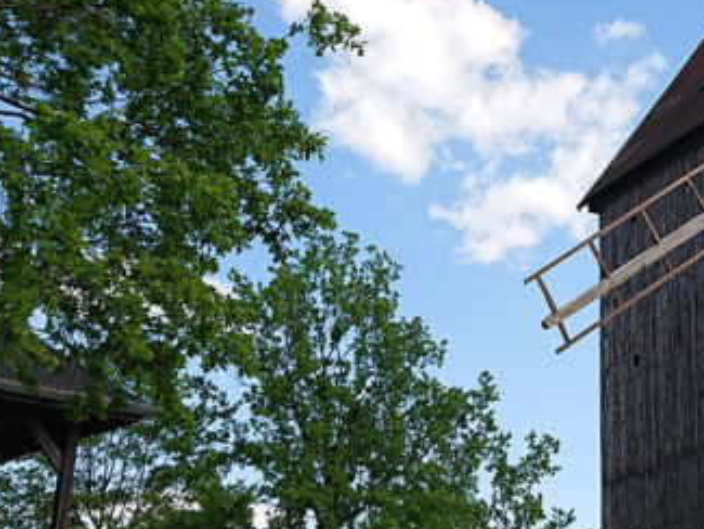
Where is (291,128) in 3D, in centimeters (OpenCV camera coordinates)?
(-55, -131, 1216)

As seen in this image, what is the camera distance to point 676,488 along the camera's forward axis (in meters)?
14.4

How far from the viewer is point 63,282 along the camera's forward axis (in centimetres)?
1031

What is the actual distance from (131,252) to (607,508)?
7.83 m

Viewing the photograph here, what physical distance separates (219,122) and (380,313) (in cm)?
1313

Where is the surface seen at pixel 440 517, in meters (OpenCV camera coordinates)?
(1.63, 4.45, 22.48)

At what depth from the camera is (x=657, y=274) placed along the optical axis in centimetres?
1576

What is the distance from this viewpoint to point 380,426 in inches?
935

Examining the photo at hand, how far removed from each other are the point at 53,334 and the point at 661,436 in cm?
741

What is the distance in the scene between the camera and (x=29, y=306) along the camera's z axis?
9.45m

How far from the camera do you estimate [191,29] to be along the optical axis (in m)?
11.7

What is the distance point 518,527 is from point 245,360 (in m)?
16.8

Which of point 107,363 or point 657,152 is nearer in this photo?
point 107,363

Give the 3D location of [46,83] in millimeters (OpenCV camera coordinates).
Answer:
(-2585, -1575, 11142)

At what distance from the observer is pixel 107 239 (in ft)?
35.5

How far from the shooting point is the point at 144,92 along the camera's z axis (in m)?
11.6

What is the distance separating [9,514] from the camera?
29235mm

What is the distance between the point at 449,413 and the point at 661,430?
31.6 ft

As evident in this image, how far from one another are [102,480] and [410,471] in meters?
8.80
